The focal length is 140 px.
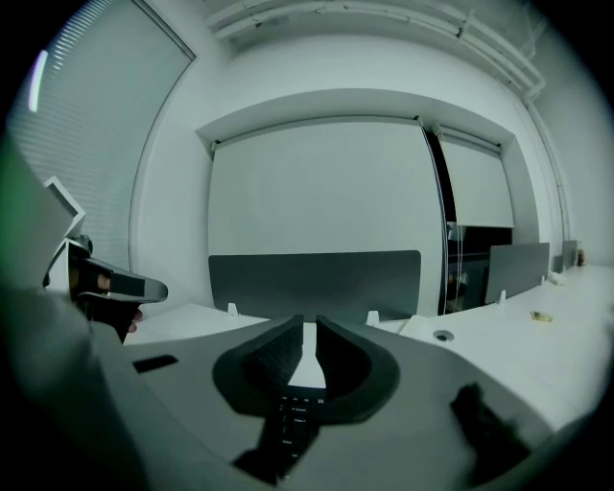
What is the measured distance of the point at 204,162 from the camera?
2.364ft

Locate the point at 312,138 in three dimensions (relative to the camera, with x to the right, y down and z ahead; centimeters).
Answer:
(1.3, -54.1, 63.0)

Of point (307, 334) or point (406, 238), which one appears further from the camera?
point (406, 238)

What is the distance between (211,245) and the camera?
0.72m

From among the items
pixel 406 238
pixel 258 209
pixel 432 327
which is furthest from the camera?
pixel 258 209

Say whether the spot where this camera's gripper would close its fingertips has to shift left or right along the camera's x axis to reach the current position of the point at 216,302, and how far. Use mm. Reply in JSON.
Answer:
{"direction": "left", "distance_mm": 385}

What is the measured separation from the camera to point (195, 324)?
1.384 feet

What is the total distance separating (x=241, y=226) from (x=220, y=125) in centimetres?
62.3

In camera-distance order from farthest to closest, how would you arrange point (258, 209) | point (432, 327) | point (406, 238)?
point (258, 209), point (406, 238), point (432, 327)

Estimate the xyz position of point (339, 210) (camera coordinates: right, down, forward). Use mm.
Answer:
(129, -157, 617)

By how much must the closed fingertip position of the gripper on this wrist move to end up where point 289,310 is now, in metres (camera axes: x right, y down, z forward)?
(-0.063, 0.167, 0.366)

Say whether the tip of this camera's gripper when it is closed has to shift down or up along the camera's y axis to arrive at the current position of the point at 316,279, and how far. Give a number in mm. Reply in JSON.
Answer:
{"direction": "down", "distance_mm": 51}

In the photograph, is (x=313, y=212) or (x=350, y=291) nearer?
(x=350, y=291)

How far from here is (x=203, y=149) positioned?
2.278ft

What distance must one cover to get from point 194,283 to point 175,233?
28.9 cm

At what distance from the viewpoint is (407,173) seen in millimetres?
566

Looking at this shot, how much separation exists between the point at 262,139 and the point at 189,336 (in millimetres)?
949

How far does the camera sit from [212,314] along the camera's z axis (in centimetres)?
51.6

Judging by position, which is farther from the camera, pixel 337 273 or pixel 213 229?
pixel 213 229

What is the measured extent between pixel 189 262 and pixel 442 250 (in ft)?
4.23

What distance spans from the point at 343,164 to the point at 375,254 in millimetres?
452

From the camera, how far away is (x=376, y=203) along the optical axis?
592 millimetres

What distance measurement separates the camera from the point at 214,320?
464mm

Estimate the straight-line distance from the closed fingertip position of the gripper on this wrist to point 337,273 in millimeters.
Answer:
340

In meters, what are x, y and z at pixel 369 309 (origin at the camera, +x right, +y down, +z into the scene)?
(0.192, 0.201, 0.423)

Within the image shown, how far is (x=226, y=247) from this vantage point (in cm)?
70.5

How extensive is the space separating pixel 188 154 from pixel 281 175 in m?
0.58
